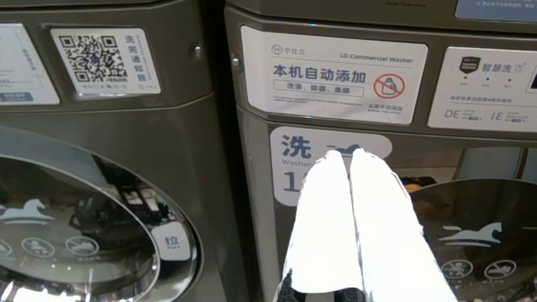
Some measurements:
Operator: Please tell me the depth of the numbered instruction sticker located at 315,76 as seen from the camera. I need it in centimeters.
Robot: 50.3
